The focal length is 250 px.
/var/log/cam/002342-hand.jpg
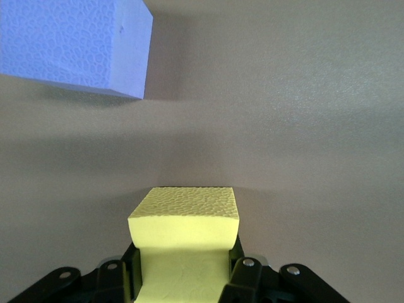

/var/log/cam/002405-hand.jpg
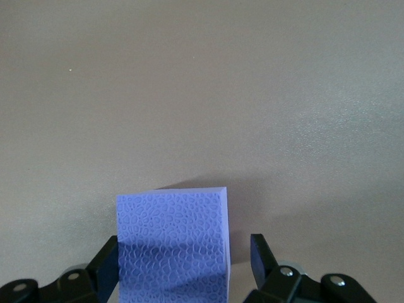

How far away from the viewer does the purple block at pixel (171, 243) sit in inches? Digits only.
5.2

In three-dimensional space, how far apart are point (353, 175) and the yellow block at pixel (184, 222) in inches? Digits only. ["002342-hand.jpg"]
5.3

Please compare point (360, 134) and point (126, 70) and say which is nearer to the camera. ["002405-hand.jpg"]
point (360, 134)

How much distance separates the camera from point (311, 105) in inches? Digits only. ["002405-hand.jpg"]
7.3

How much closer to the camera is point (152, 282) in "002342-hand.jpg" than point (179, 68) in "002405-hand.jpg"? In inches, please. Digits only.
2.9

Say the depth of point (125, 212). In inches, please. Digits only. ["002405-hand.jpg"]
5.4

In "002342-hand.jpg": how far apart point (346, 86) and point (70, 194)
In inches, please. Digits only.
8.9

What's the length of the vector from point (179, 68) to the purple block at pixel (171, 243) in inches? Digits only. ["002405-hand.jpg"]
5.5

